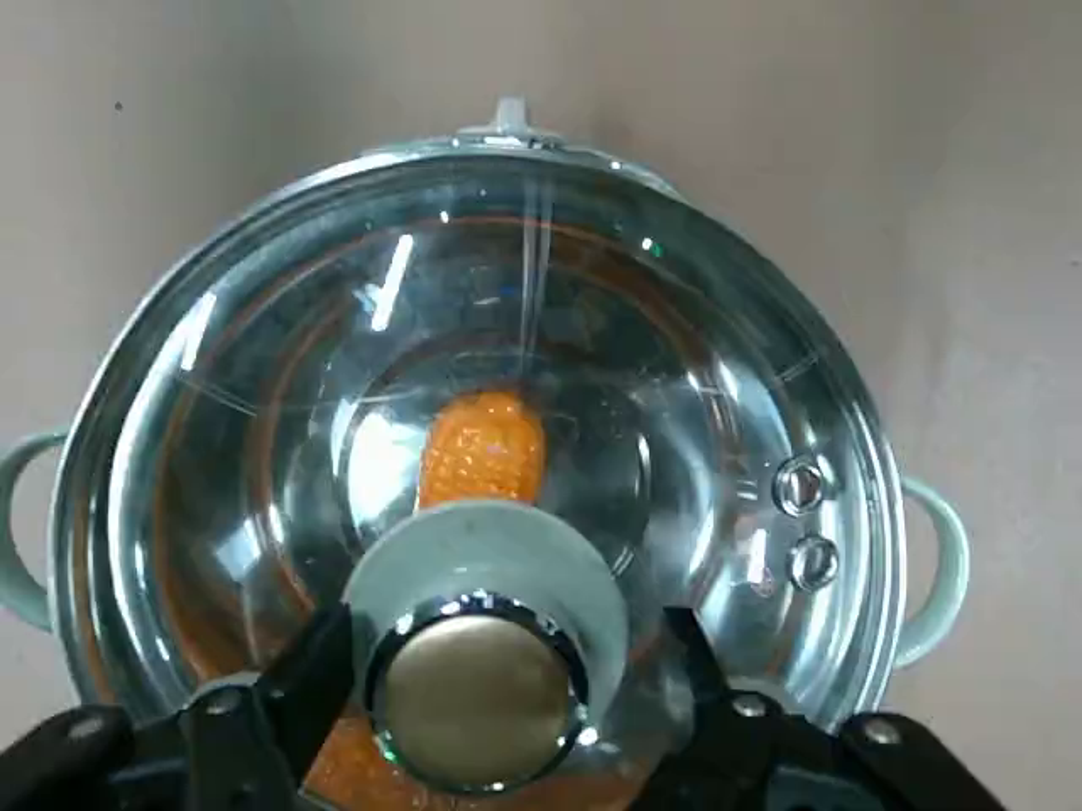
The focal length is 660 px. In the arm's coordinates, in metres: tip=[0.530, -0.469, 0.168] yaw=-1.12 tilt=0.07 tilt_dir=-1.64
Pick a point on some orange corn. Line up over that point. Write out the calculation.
Orange corn: at (486, 440)
Spot straight below the gripper: (509, 627)
Error right in the image ≈ -0.008 m
Error up in the image ≈ 0.034 m
Image right, in the arm's axes = (cos(yaw), sin(yaw)) = (cos(-1.12), sin(-1.12)) = (0.436, -0.900)
Image up, in the arm's axes = (-sin(yaw), cos(yaw)) = (0.900, 0.436)
Move = error right · image right + error up · image up = -0.008 · (0.436, -0.900) + 0.034 · (0.900, 0.436) = (0.027, 0.022) m
Goal = tip + move = (0.530, -0.469) + (0.027, 0.022) = (0.557, -0.447) m
Distance to move = √(0.027² + 0.022²) = 0.035 m
Lined up before moving (within 0.02 m)? 0.035 ≥ 0.02, so no
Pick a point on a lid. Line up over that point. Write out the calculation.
Lid: at (426, 288)
Spot straight below the gripper: (509, 627)
Error right in the image ≈ -0.025 m
Error up in the image ≈ 0.081 m
Image right, in the arm's axes = (cos(yaw), sin(yaw)) = (cos(-1.12), sin(-1.12)) = (0.436, -0.900)
Image up, in the arm's axes = (-sin(yaw), cos(yaw)) = (0.900, 0.436)
Move = error right · image right + error up · image up = -0.025 · (0.436, -0.900) + 0.081 · (0.900, 0.436) = (0.062, 0.058) m
Goal = tip + move = (0.530, -0.469) + (0.062, 0.058) = (0.592, -0.411) m
Distance to move = √(0.062² + 0.058²) = 0.085 m
Lined up before moving (within 0.02 m)? 0.085 ≥ 0.02, so no
